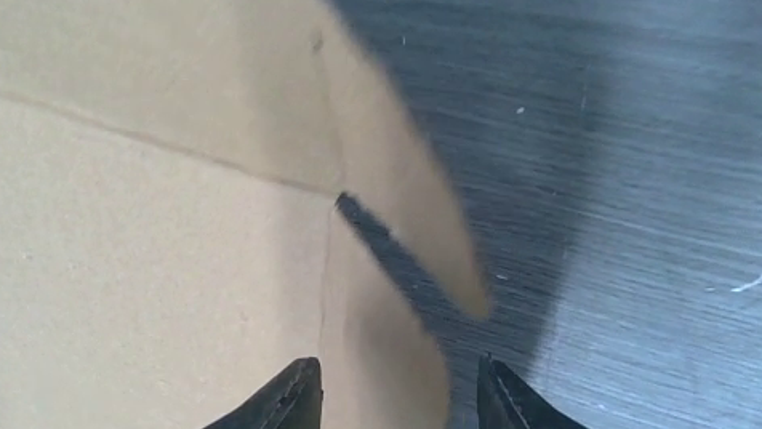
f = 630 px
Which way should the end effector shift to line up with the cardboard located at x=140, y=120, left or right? Left.
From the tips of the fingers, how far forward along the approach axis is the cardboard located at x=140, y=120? About 6.3 inches.
